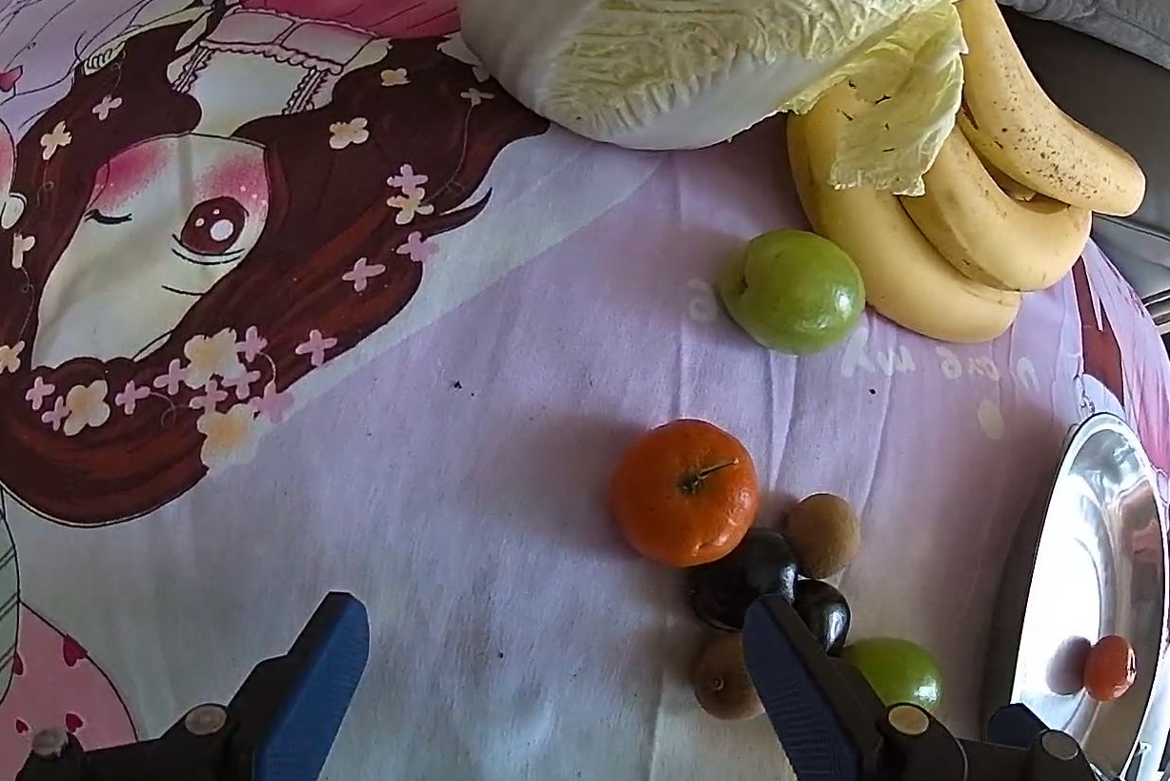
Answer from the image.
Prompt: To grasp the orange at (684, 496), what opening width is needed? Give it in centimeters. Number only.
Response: 3.7

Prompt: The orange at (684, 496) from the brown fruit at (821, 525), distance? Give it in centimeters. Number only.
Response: 5.3

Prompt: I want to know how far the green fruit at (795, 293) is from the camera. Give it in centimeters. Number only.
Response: 15.3

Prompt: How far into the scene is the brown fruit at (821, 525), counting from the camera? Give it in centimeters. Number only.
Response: 15.7

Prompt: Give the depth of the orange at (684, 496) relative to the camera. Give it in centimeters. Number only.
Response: 13.5

